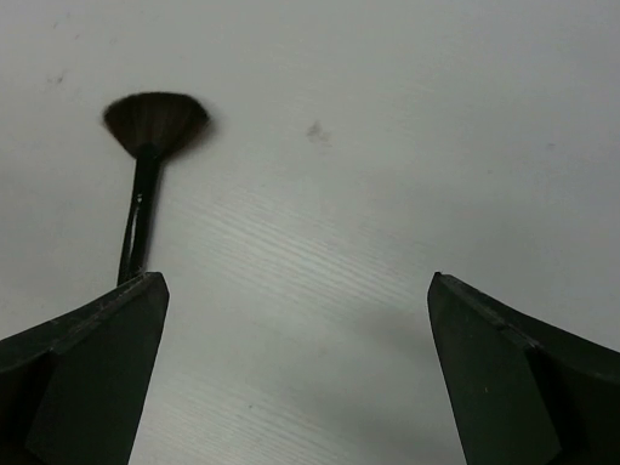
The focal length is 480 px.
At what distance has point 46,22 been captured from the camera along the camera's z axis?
0.34m

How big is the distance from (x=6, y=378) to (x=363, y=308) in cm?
22.7

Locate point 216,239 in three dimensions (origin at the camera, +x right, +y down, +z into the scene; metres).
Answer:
(-0.059, 0.004, 0.298)

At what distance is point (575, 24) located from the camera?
29.6 centimetres

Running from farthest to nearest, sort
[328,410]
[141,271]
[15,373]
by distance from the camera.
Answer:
[141,271], [328,410], [15,373]

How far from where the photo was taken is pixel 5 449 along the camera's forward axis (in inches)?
2.75

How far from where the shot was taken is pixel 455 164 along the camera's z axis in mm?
290

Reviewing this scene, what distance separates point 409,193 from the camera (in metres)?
0.29

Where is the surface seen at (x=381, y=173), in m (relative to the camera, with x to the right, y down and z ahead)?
(0.044, -0.037, 0.294)

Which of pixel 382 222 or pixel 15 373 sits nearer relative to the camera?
pixel 15 373

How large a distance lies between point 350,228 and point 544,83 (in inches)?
5.86

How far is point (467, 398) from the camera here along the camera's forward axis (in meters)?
0.12

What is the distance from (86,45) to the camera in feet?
1.08

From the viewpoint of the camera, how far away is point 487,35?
0.985ft

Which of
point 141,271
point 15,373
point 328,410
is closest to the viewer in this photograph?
point 15,373

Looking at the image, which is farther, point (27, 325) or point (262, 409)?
point (27, 325)

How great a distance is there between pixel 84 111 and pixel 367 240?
0.697 feet

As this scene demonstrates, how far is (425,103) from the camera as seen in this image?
0.976ft

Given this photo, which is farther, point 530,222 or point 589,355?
point 530,222

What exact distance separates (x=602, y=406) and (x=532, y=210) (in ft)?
0.78

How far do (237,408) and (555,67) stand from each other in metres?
0.28

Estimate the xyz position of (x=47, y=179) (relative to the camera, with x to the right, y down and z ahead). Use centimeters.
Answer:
(-17.8, -3.6, 31.7)

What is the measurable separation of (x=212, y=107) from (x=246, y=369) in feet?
0.55
